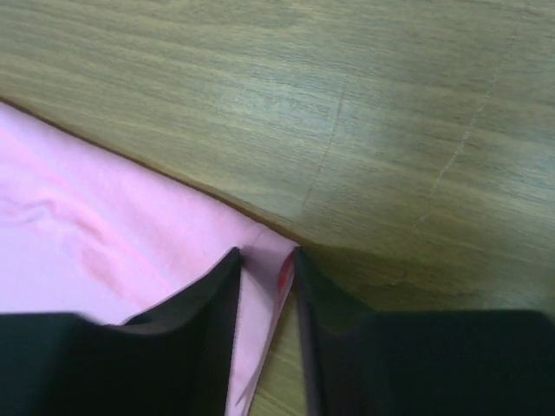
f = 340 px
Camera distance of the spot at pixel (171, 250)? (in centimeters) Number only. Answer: 18.3
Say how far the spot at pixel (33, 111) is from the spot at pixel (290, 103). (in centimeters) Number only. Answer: 19.2
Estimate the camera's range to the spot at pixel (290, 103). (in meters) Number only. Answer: 0.146
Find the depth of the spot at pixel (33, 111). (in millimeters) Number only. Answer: 230
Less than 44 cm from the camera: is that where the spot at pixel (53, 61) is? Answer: Yes
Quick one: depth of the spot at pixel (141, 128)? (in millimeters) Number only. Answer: 187
